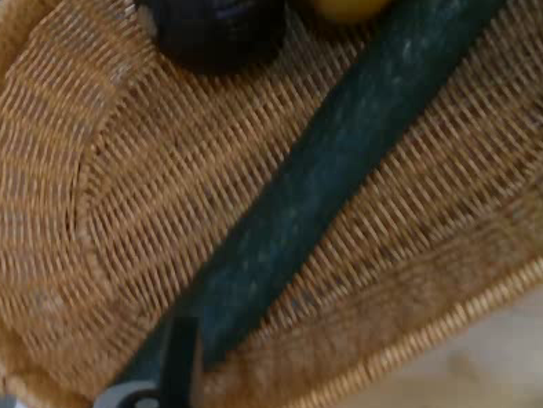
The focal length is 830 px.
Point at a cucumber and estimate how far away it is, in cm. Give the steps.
Position in the image: (335, 149)
Edges: (327, 98), (392, 147)
Span in pixels = √((392 - 327)² + (147 - 98)²) = 81 px
True span ≈ 3.7 cm
Depth = focal length · true span / span in pixels = 830 · 3.7 / 81 = 37.9 cm
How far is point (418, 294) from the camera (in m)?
0.38
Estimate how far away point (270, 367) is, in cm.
39.5
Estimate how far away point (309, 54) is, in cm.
44.1
